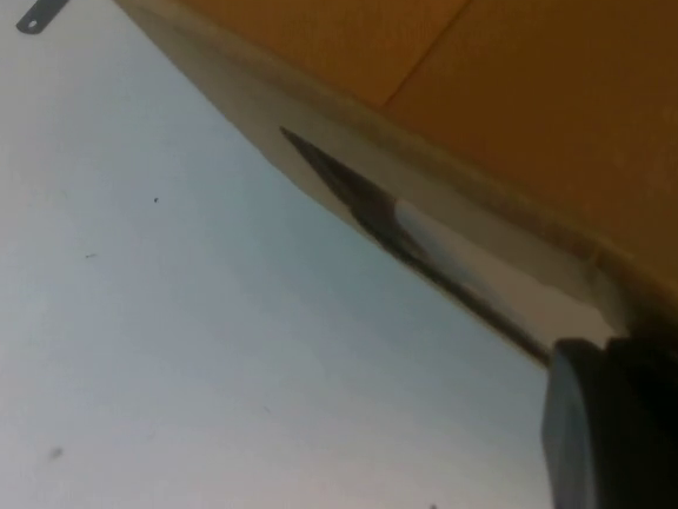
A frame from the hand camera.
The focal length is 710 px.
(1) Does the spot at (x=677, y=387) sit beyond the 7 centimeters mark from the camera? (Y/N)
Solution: Y
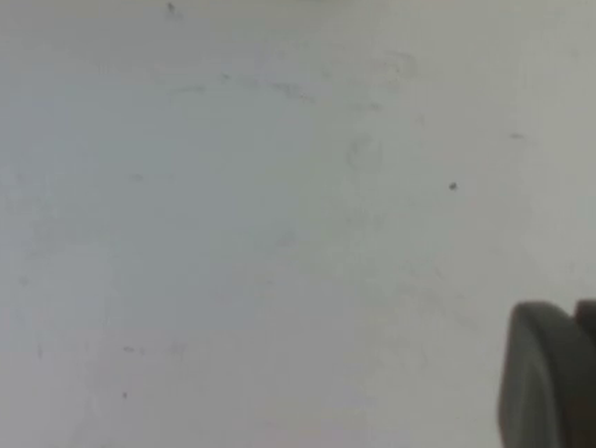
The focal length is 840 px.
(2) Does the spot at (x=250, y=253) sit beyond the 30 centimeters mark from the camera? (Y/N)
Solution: Y
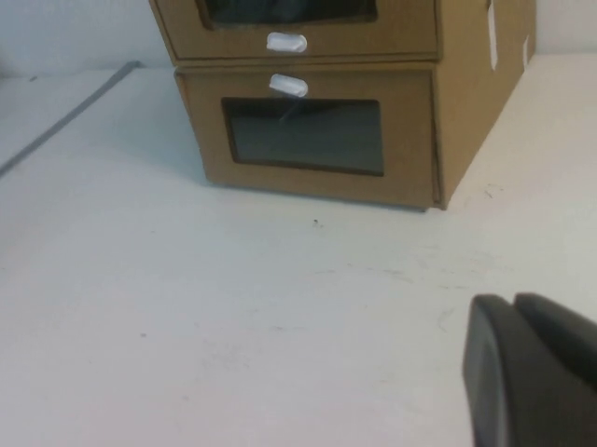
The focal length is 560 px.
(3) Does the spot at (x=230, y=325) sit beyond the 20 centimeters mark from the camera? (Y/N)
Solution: Y
